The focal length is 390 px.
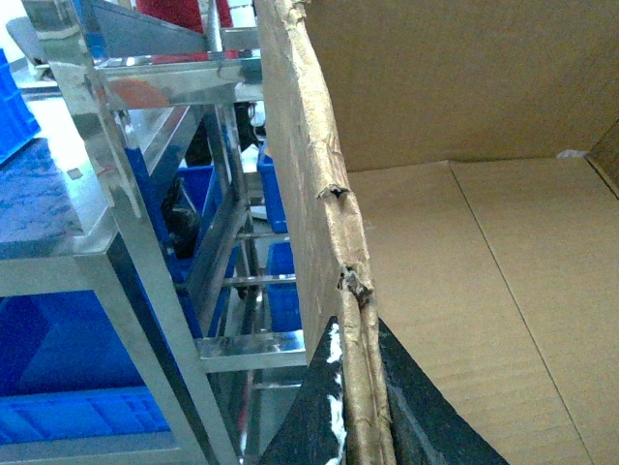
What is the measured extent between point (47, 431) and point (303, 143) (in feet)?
2.837

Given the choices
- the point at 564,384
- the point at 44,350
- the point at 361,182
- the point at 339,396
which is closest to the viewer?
the point at 339,396

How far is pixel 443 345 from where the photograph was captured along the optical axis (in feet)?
0.886

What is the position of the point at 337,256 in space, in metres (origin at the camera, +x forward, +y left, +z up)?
(0.087, -0.004, -0.004)

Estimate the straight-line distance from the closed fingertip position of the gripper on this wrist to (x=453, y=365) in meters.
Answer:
0.192

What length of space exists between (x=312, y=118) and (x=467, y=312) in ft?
0.733

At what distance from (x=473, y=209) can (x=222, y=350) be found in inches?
15.05

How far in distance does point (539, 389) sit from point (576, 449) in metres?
0.037

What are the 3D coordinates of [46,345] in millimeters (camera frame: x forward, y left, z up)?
(938, 660, -255)

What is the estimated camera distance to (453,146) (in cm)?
34.4

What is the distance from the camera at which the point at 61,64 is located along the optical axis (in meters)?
0.304

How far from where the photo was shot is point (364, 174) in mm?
354

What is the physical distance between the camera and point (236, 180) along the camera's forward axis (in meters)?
1.082

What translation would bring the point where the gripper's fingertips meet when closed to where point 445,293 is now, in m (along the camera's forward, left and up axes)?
(0.192, -0.086, -0.017)

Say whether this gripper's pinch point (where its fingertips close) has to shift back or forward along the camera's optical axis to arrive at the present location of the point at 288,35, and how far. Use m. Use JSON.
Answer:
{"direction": "forward", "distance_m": 0.032}

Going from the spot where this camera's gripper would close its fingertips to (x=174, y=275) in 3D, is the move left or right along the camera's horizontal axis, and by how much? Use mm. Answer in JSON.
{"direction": "left", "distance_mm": 178}

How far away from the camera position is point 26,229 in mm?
503

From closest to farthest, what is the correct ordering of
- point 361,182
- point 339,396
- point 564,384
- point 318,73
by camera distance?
point 339,396
point 318,73
point 564,384
point 361,182

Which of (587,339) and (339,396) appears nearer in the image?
(339,396)

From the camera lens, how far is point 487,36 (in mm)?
254

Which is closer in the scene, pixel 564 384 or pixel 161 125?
pixel 564 384

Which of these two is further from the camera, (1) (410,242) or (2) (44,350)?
(2) (44,350)

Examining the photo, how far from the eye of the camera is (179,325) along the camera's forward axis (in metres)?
0.489

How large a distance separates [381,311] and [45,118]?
85.9 cm

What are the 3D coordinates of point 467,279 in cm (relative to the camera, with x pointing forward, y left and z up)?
(30.0, -11.4, -3.0)

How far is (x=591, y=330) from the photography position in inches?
10.96

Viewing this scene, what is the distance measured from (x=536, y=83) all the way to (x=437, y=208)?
118 mm
